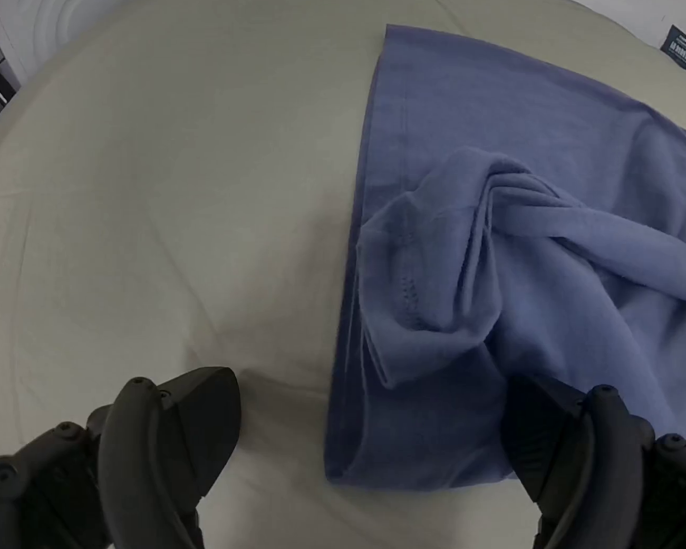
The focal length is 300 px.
Question: How far does the spot at (x=167, y=218) lie from the point of view of this shot?
Answer: It's about 135 millimeters away.

Question: what is distance of the spot at (x=336, y=128) to the camera
Answer: Around 151 millimeters.

Question: What distance is there between the spot at (x=167, y=218) and the spot at (x=336, y=128)?
Answer: Somewhere around 102 millimeters.

